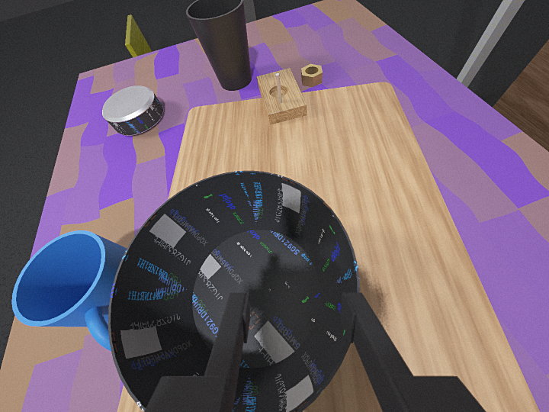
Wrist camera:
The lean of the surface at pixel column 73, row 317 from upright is 0°.
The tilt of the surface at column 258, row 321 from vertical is 90°.
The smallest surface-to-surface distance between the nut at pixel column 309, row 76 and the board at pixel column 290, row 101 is 1.4 cm.
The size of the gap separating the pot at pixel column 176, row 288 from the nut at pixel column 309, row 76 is 24.2 cm.
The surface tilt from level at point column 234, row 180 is 88°.
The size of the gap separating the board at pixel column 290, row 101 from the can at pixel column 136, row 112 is 16.6 cm.
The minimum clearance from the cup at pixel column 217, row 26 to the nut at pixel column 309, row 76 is 8.6 cm.
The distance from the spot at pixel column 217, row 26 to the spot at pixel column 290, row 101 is 13.3 cm.
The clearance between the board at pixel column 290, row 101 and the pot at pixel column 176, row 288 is 15.5 cm.
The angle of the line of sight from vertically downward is 30°.
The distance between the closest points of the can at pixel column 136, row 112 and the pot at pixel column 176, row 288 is 22.8 cm.
